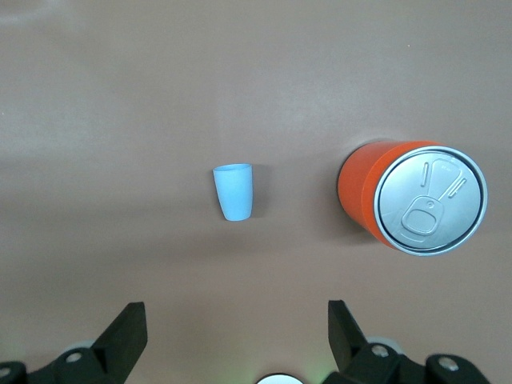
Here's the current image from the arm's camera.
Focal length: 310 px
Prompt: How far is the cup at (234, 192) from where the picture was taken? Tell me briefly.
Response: 60.0 centimeters, roughly.

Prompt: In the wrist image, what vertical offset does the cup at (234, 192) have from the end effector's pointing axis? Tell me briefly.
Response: About 1.1 centimeters up.

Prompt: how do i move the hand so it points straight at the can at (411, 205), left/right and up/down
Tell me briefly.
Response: Slide 23.9 centimeters right and 0.9 centimeters up.

